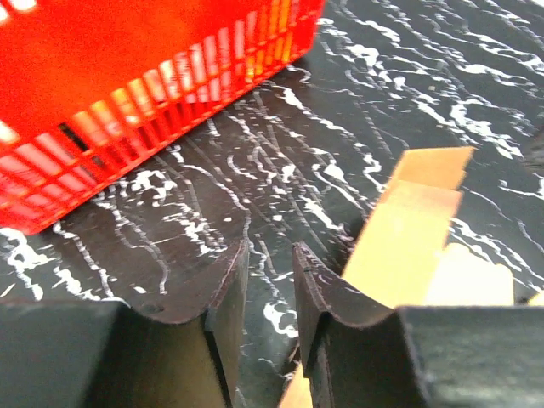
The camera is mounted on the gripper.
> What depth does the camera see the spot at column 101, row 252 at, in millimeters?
I'd say 312 millimeters.
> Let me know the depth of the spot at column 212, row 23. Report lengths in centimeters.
Estimated at 27.0 centimeters.
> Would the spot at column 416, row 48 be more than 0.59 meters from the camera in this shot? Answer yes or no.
No
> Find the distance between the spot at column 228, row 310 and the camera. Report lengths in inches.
Maybe 3.6 inches.
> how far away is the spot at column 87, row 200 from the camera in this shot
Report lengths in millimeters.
The depth is 322 millimeters.
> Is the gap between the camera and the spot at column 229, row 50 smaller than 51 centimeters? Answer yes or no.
Yes
